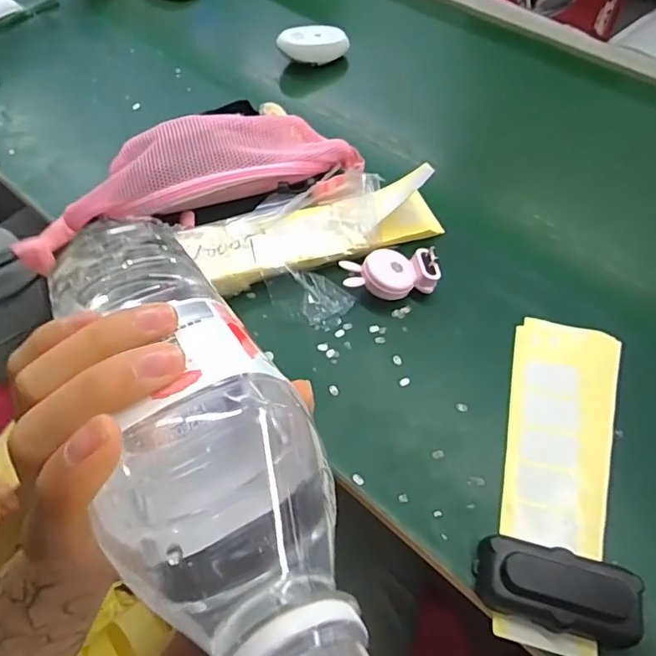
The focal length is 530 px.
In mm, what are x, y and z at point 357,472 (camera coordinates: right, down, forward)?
(24, 118, 434)

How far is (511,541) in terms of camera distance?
389 mm

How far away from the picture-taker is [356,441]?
44.9cm

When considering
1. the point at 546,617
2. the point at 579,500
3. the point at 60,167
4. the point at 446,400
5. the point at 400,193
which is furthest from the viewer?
the point at 60,167

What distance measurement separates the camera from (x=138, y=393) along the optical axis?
0.13 m

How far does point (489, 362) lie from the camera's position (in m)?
0.49

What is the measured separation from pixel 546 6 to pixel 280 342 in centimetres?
69.6

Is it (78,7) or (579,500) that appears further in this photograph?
(78,7)

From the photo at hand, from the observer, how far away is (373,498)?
1.380 ft

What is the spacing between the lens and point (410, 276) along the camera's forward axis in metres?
0.51

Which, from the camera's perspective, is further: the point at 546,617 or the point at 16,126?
the point at 16,126

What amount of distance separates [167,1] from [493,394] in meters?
0.87

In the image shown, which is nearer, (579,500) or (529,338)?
(579,500)

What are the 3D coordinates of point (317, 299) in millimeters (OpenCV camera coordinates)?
(-11, -28, 523)

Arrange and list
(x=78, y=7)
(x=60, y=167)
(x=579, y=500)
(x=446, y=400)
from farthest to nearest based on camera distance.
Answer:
(x=78, y=7)
(x=60, y=167)
(x=446, y=400)
(x=579, y=500)

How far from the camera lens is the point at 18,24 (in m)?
0.84

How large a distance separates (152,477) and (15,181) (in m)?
0.59

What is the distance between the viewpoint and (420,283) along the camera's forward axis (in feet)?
1.68

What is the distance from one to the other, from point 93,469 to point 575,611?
1.171 ft

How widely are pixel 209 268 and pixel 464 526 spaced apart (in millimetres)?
323

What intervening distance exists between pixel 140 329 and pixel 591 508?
397 millimetres

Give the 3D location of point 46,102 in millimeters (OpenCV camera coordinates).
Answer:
(-398, -318, 727)

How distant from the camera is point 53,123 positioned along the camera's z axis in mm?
703
